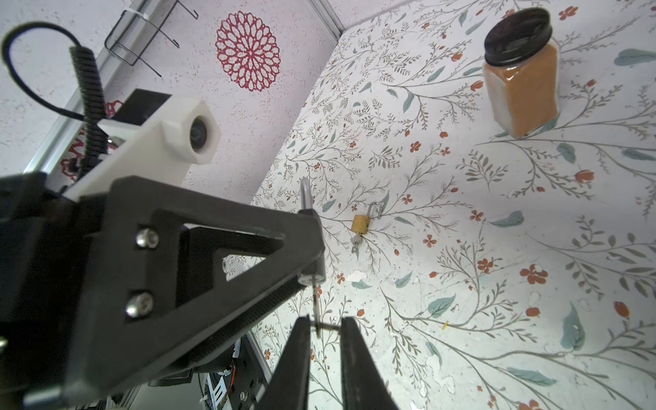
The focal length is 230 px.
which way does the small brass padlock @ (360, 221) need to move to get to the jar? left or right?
right

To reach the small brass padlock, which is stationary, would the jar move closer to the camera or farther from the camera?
farther

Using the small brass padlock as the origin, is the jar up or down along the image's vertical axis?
up

